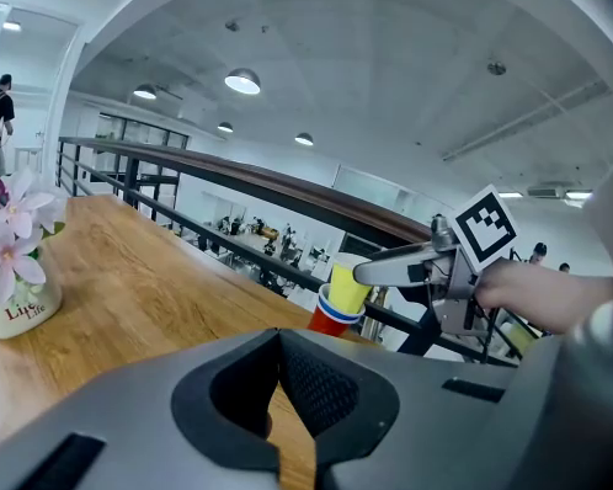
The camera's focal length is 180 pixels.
- Checking: how far is the yellow cup located at (346, 291) from my camera right now, in m?
- Maybe 0.24 m.
- Which one is closer to the lens, point (190, 185) or point (440, 193), in this image?
- That's point (440, 193).
- is point (400, 168) behind point (239, 349) depth-wise
- Yes
- what is distance of point (326, 108) to the camera
Measure in m.
- Around 4.16 m.
- Quick check: how far is the yellow cup located at (346, 291) from point (353, 97), in m?
- It comes to 4.74 m.
